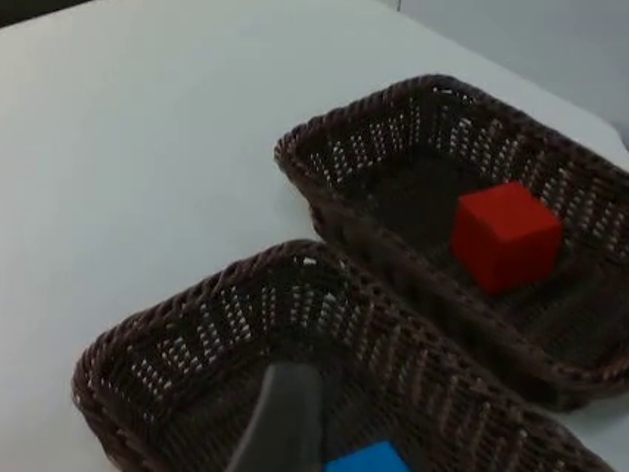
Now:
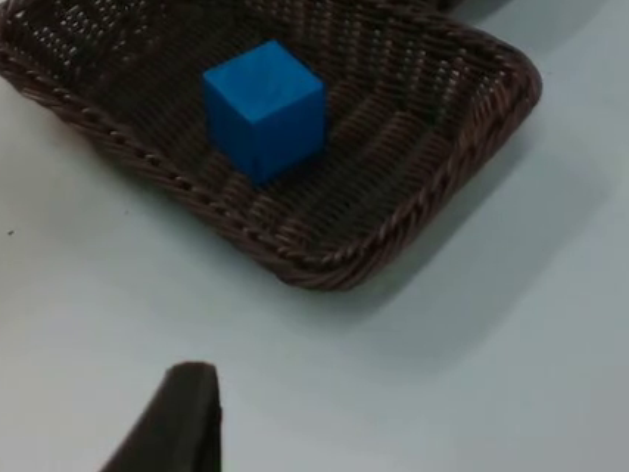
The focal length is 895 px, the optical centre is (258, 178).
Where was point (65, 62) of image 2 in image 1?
[158, 398]
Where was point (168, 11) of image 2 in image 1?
[273, 346]
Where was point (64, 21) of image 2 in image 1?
[165, 353]
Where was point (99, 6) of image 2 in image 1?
[203, 339]
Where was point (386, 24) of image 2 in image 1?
[515, 436]
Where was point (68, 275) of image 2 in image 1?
out of view
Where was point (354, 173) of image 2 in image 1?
out of view
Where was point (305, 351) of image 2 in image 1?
out of view
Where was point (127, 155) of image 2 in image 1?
out of view
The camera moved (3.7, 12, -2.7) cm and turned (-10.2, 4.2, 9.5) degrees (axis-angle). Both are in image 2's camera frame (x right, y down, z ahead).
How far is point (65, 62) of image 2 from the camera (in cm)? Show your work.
Match in image 1: (158, 398)
Lens distortion: small
Without the rotation = (158, 398) rotated by (10.2, -4.2, -9.5) degrees = (119, 255)
Disparity in y = 255 − 62 = 193 px
Pixels from centre = 255 − 178 = 77 px
Depth = (focal length × move down − pixels from centre × move ahead) ÷ disparity = (895 × 12 − 77 × (-2.7)) ÷ 193 = (10740 − (-207.9)) ÷ 193 = 10947.9 ÷ 193 = 56.7 cm
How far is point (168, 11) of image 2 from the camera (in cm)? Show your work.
Match in image 1: (273, 346)
Lens distortion: small
Without the rotation = (273, 346) rotated by (10.2, -4.2, -9.5) degrees = (222, 186)
Disparity in y = 186 − 11 = 175 px
Pixels from centre = 186 − 178 = 8 px
Depth = (focal length × move down − pixels from centre × move ahead) ÷ disparity = (895 × 12 − 8 × (-2.7)) ÷ 175 = (10740 − (-21.6)) ÷ 175 = 10761.6 ÷ 175 = 61.5 cm
